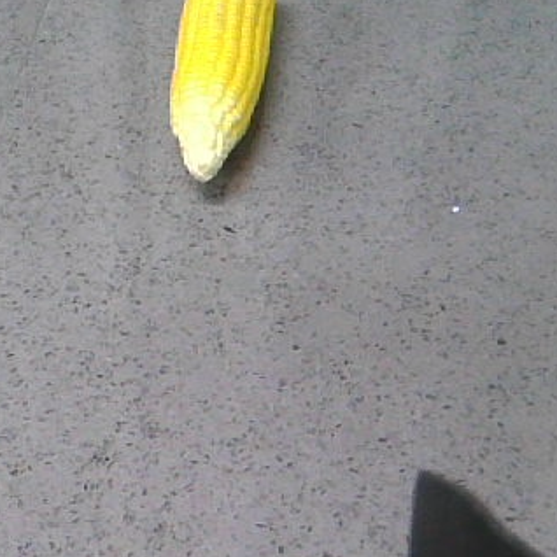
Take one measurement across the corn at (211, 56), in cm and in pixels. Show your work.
Physical span ≈ 4.7 cm
Opposite edges: (175, 51), (268, 64)
Span in the image = √((268 - 175)² + (64 - 51)²) = 94 px
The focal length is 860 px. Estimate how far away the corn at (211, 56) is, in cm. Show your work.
Depth = focal length × physical span / span in the image = 860 × 4.7 / 94 = 43.0 cm
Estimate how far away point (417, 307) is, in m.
0.361
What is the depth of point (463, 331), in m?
0.353
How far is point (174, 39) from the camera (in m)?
0.497
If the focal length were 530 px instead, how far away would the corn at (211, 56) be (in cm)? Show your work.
Depth = focal length × physical span / span in the image = 530 × 4.7 / 94 = 26.5 cm
